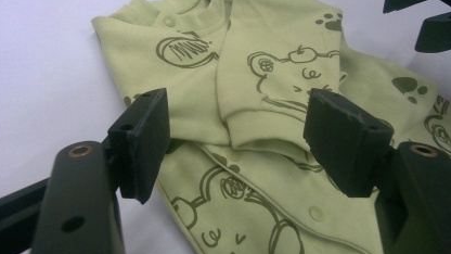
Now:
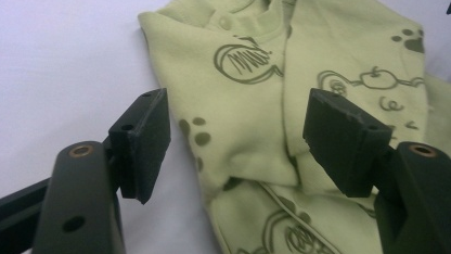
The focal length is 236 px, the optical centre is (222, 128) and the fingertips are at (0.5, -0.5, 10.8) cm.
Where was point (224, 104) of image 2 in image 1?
[163, 83]
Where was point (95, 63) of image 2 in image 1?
[56, 62]
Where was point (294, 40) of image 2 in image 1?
[232, 31]
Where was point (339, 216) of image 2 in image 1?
[268, 167]
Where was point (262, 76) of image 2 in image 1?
[202, 61]
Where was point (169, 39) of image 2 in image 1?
[117, 37]
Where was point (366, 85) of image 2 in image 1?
[293, 60]
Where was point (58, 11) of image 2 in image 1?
[22, 23]
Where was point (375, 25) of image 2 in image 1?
[301, 12]
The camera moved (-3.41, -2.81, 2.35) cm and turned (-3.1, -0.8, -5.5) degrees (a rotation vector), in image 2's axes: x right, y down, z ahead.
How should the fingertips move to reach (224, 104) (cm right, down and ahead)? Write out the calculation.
In image 1: (163, 83)
Lens distortion: small
Corrected for the turn = (163, 83) rotated by (3.1, 0.8, 5.5) degrees = (171, 64)
Parallax in x = 171 - 224 = -53 px
Pixels from centre = 171 - 222 = -51 px
Depth = (focal length · move right - pixels from centre · move ahead) / parallax = (236 · (-3.41) - (-51) · 2.35) / (-53) = (-804.76 - (-119.85)) / (-53) = -684.91 / (-53) = 12.9 cm
Right of the camera = (x - centre x) · depth / focal length = (224 - 222) · 12.9 / 236 = 0.1 cm
Down from the camera = (y - centre y) · depth / focal length = (104 - 128) · 12.9 / 236 = -1.3 cm
From the fingertips = (right, down, depth) - fingertips = (0.1, -1.3, 12.9) - (0.5, -0.5, 10.8) = (-0.4, -0.8, 2.1) cm
Between the fingers? no
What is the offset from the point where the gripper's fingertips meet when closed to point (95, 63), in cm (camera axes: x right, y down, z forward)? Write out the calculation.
In image 1: (56, 62)
Lens distortion: small
Corrected for the turn = (56, 62) rotated by (3.1, 0.8, 5.5) degrees = (66, 33)
Parallax in y = 33 - 63 = -30 px
Pixels from centre = 33 - 128 = -95 px
Depth = (focal length · move down - pixels from centre · move ahead) / parallax = (236 · (-2.81) - (-95) · 2.35) / (-30) = (-663.16 - (-223.25)) / (-30) = -439.91 / (-30) = 14.7 cm
Right of the camera = (x - centre x) · depth / focal length = (95 - 222) · 14.7 / 236 = -7.9 cm
Down from the camera = (y - centre y) · depth / focal length = (63 - 128) · 14.7 / 236 = -4.0 cm
From the fingertips = (right, down, depth) - fingertips = (-7.9, -4.0, 14.7) - (0.5, -0.5, 10.8) = (-8.4, -3.5, 3.9) cm
Between the fingers? no
